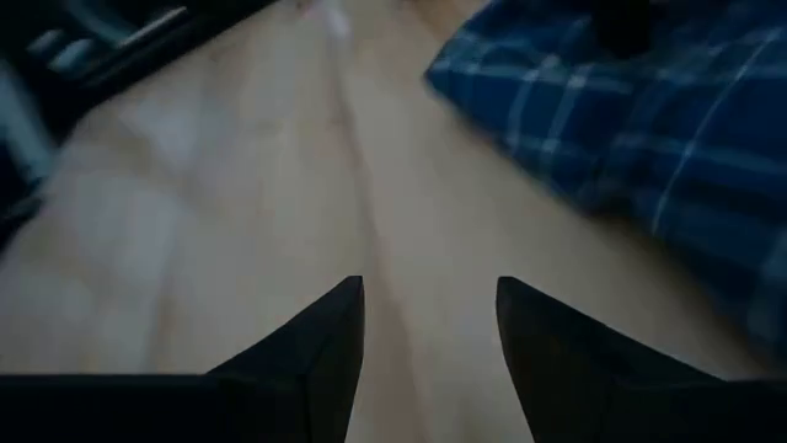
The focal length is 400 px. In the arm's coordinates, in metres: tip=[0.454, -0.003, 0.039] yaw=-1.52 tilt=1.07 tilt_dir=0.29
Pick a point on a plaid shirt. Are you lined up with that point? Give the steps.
Plaid shirt: at (648, 134)
Spot straight below the gripper: (479, 349)
Gap right in the image: about 0.071 m
Gap up in the image: about 0.047 m
Image right, in the arm's axes = (cos(yaw), sin(yaw)) = (cos(-1.52), sin(-1.52)) = (0.051, -0.999)
Image up, in the arm's axes = (-sin(yaw), cos(yaw)) = (0.999, 0.051)
Move = gap right * image right + gap up * image up = 0.071 * (0.051, -0.999) + 0.047 * (0.999, 0.051) = (0.051, -0.069) m
New position = tip + move = (0.454, -0.003) + (0.051, -0.069) = (0.505, -0.072) m
Length of the move = sqrt(0.051^2 + (-0.069)^2) = 0.086 m
Lined up (within 0.02 m)? 0.086 >= 0.02, so no
